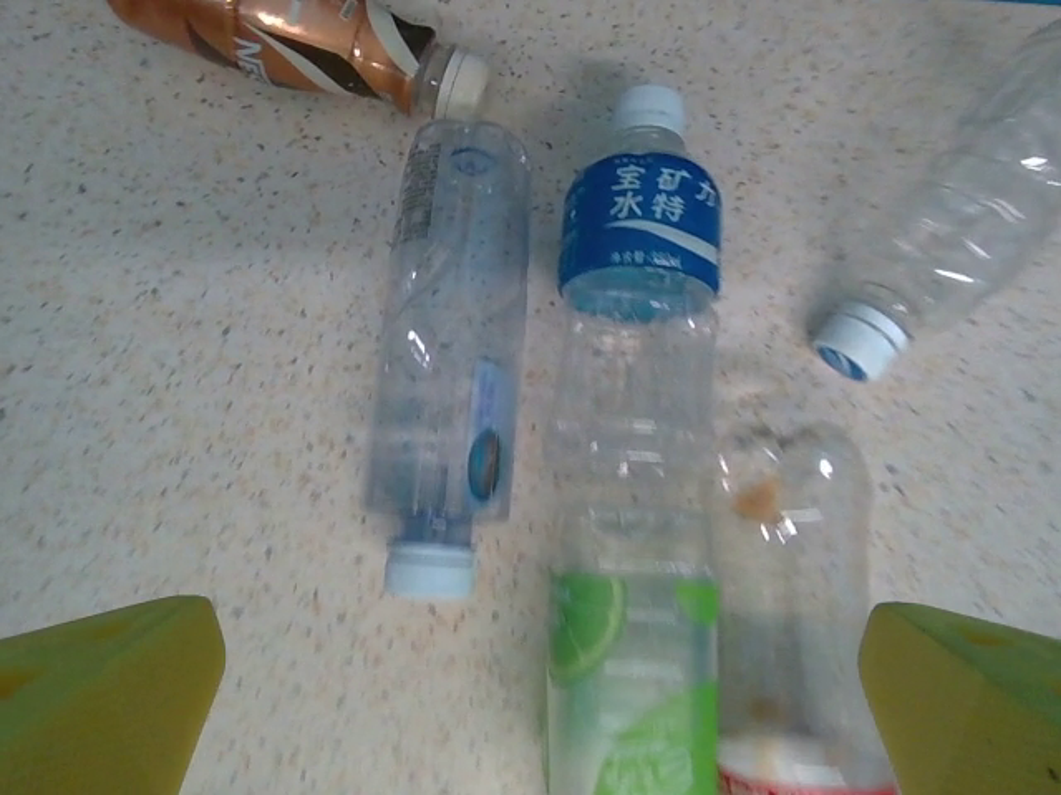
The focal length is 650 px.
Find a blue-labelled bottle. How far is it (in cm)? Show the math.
Position in the image: (451, 340)
Opposite edges: (430, 598), (469, 125)
Size in the image = √((469 - 430)² + (598 - 125)²) = 475 px
Actual size ≈ 18.3 cm
Distance = focal length · actual size / size in the image = 650 · 18.3 / 475 = 25.0 cm
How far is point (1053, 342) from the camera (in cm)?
30.0
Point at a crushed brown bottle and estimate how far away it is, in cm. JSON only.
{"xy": [307, 45], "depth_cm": 26.5}
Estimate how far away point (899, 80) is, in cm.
32.6
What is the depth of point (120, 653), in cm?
7.3
